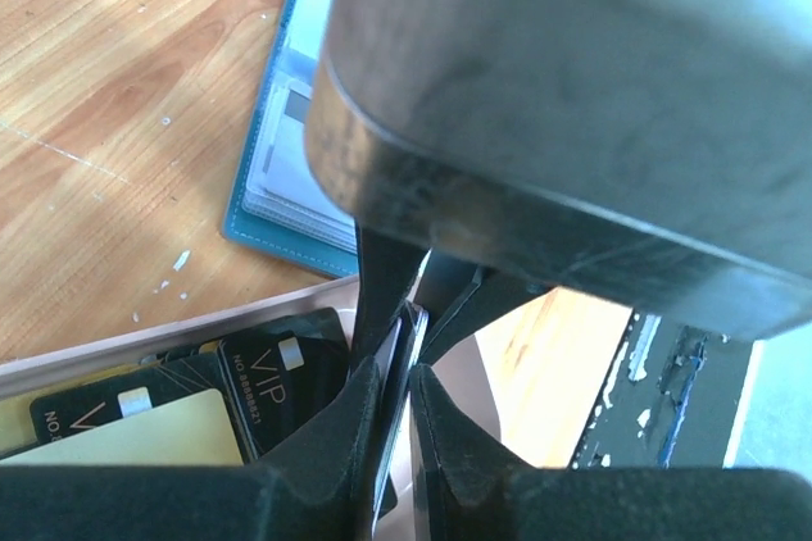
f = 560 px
| left or right the card located at column 80, row 409 | Left |
